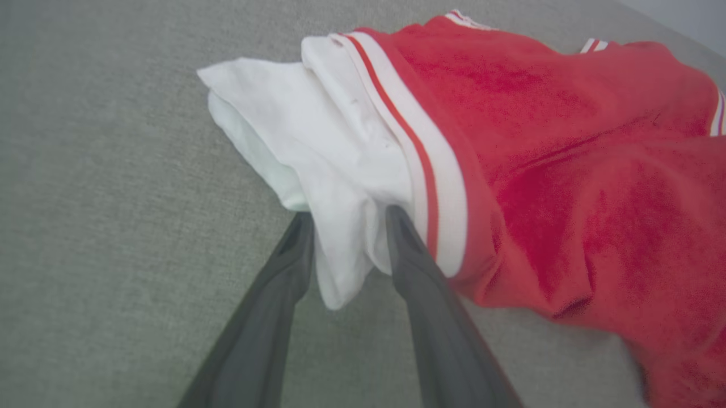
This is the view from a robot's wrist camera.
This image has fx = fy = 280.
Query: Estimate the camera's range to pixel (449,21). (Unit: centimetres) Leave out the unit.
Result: 17.9
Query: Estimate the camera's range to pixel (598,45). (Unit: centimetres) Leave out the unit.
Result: 21.2
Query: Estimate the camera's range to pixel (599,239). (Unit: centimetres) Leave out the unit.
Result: 12.6
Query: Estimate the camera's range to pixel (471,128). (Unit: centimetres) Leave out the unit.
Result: 15.1
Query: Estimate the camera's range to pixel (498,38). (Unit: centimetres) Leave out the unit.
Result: 16.9
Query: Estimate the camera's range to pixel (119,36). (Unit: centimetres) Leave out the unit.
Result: 14.1
